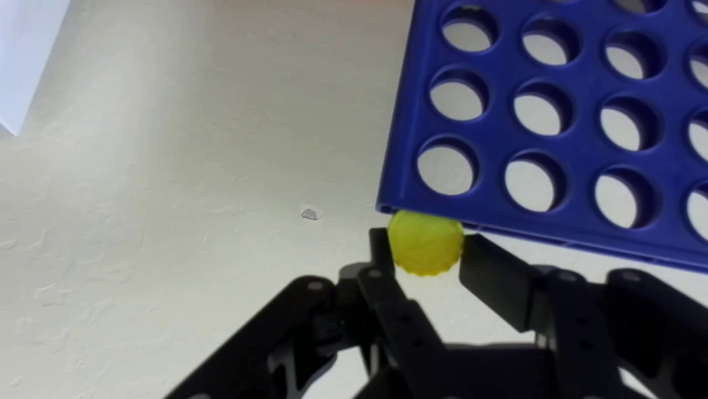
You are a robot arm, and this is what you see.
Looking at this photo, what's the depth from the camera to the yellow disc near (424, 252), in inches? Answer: 6.3 in.
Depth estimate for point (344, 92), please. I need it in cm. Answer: 36.7 cm.
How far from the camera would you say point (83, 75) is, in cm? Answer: 34.9 cm.
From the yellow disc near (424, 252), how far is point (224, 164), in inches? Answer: 9.2 in.
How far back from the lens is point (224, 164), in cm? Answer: 34.3 cm.
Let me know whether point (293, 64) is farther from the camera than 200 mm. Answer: Yes.
